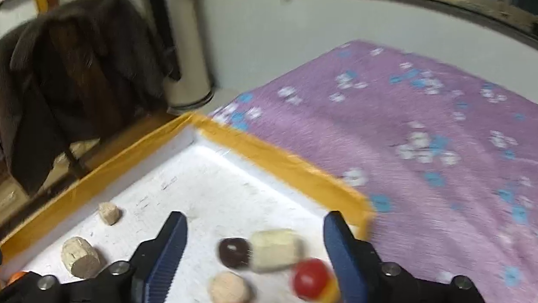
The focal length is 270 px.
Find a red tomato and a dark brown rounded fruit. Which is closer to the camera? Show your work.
Red tomato: at (311, 276), depth ≈ 16.2 cm
Dark brown rounded fruit: at (234, 251), depth ≈ 18.9 cm
Comparison: 16.2 < 18.9
Answer: red tomato
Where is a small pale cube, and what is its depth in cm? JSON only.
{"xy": [277, 249], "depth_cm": 18.0}
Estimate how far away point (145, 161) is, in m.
0.274
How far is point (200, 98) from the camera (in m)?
2.030
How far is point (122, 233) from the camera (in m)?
0.223
